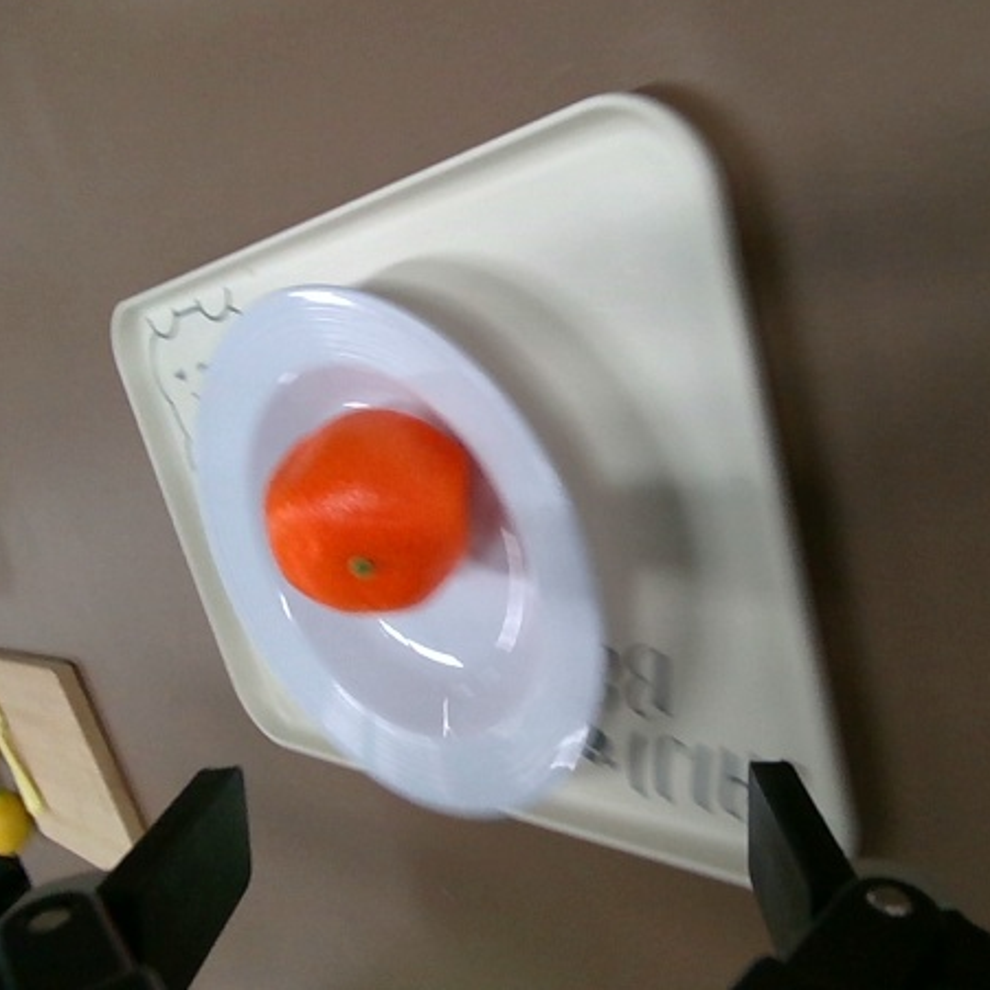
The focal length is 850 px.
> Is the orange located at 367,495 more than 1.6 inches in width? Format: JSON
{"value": true}
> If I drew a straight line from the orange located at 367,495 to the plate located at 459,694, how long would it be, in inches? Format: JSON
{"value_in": 5.0}
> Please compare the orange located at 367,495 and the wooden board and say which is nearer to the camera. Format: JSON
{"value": "orange"}
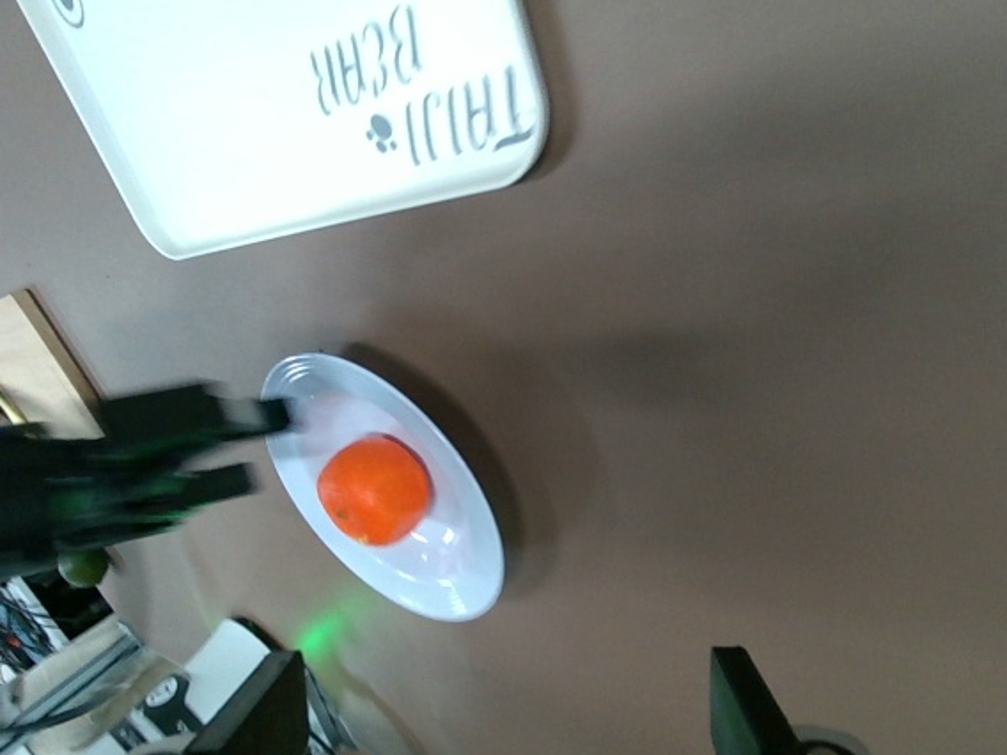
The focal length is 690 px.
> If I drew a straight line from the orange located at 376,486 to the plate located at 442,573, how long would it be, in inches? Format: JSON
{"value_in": 4.1}
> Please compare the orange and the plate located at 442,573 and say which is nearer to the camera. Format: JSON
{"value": "orange"}
